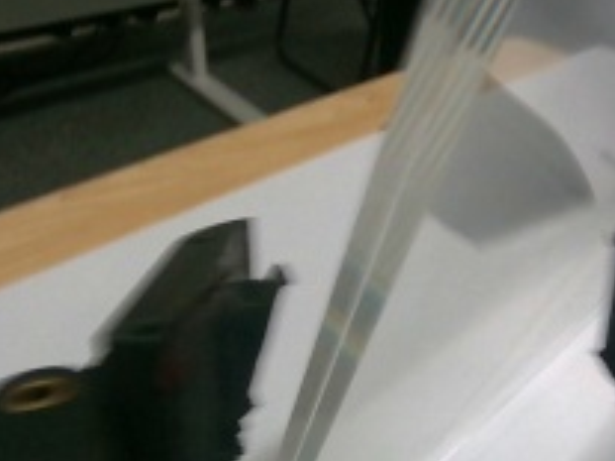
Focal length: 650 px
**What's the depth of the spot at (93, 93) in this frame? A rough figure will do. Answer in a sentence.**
The spot at (93, 93) sits about 1.9 m away.

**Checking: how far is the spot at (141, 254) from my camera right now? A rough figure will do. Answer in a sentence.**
That's 0.3 m.

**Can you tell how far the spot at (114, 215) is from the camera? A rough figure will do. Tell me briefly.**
Around 0.4 m.

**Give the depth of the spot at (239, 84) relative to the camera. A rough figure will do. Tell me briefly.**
Approximately 1.9 m.

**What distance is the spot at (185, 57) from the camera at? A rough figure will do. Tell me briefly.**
Close to 1.9 m.

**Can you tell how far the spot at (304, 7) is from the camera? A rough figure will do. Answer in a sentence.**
It's about 2.5 m away.

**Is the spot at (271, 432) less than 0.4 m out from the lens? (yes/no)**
Yes

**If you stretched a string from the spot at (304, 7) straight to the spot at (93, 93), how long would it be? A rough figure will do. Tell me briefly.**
About 0.9 m apart.

